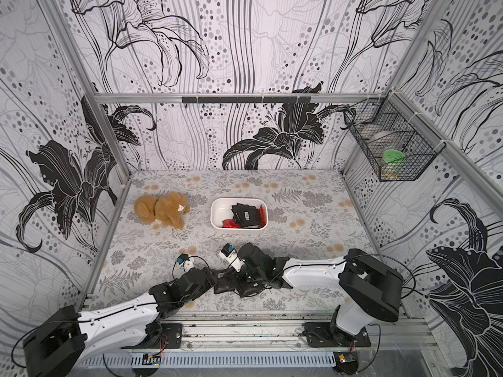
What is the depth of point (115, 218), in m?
1.102
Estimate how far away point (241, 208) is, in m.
1.035
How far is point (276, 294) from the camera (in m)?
0.839
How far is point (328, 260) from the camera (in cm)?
53.6
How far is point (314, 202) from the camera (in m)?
1.110
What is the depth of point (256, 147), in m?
1.169
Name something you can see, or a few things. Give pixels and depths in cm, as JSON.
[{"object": "red foil tea bag", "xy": [226, 223], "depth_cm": 100.2}, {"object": "brown plush dog toy", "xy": [170, 209], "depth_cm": 94.3}, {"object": "white plastic storage box", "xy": [220, 208], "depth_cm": 106.7}]
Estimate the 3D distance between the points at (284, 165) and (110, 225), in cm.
93.0
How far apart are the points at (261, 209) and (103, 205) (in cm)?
71.9
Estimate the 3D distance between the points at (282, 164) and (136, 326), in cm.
99.2
